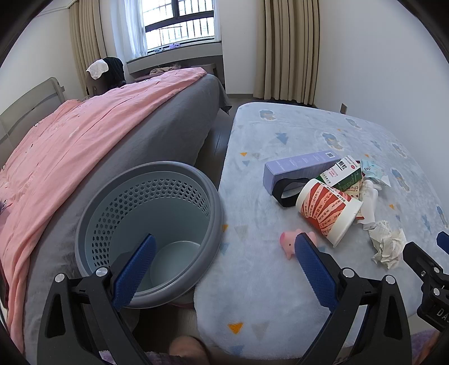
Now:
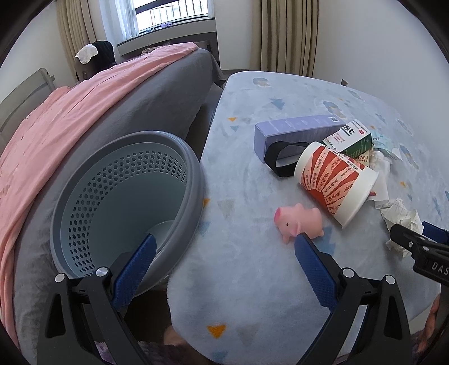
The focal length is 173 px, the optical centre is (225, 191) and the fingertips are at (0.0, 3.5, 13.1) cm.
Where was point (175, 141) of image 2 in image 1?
[195, 173]
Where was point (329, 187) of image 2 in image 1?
[322, 216]
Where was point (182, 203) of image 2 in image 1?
[208, 228]
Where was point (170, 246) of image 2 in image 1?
[199, 262]
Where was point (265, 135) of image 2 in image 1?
[273, 173]
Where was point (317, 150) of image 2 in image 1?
[314, 186]
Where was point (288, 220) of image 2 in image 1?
[290, 242]
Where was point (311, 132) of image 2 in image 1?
[310, 169]
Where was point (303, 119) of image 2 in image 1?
[304, 157]
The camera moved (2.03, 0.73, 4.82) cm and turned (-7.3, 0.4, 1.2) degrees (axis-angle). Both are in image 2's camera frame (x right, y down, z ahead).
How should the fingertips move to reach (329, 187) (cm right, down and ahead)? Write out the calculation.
Same point in image 1: (322, 216)
Lens distortion: too large to triangulate
Estimated depth: about 14.3 cm
Right of the camera: about 9.9 cm
Down from the camera: about -0.4 cm
From the fingertips = (right, down, depth) - fingertips = (9.9, -0.4, 14.3) - (0.0, 3.5, 13.1) = (9.9, -3.9, 1.2) cm
If I closed now, would that point be between the fingertips? no
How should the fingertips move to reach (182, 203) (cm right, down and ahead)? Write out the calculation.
Same point in image 1: (208, 228)
Lens distortion: small
With the camera's turn undone = (208, 228) rotated by (7.3, -0.4, -1.2) degrees = (208, 206)
Shift in x = 208 - 182 = 26 px
Pixels from centre = 208 - 225 = -17 px
Depth = (focal length * move right - pixels from centre * move ahead) / shift = (173 * 2.03 - (-17) * 4.82) / 26 = (351.19 - (-81.94)) / 26 = 433.13 / 26 = 16.7 cm
Right of the camera = (x - centre x) * depth / focal length = (182 - 225) * 16.7 / 173 = -4.2 cm
Down from the camera = (y - centre y) * depth / focal length = (203 - 191) * 16.7 / 173 = 1.2 cm
From the fingertips = (right, down, depth) - fingertips = (-4.2, 1.2, 16.7) - (0.0, 3.5, 13.1) = (-4.2, -2.3, 3.6) cm
If I closed now, would that point be between the fingertips? no
